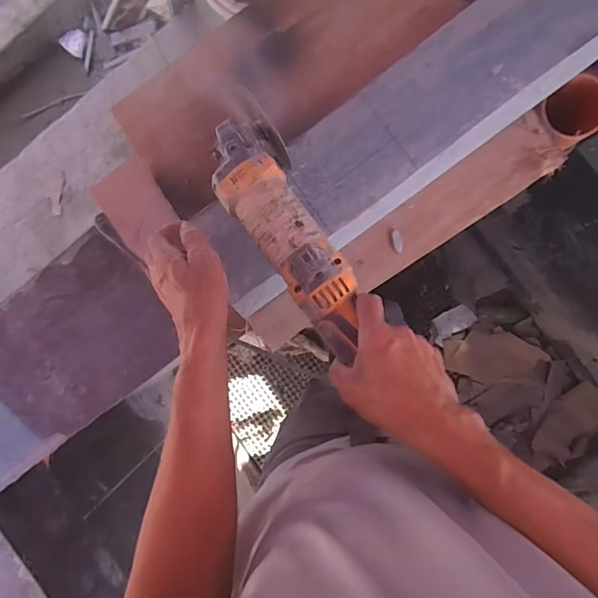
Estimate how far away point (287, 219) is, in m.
0.42
